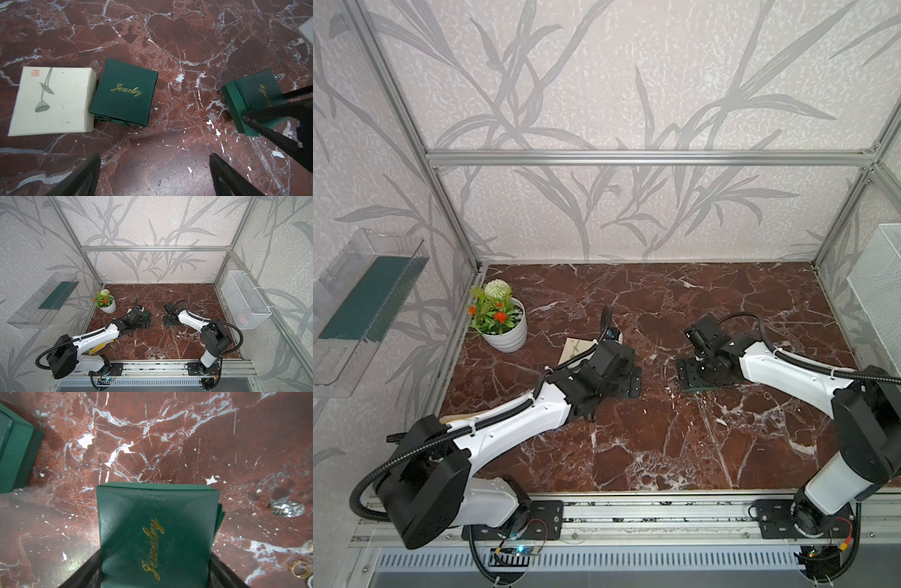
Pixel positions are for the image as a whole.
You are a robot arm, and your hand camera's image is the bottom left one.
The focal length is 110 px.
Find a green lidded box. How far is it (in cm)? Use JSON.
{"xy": [152, 502], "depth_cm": 7.4}
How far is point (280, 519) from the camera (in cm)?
12.4
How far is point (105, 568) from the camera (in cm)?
8.2
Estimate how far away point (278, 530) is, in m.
0.125
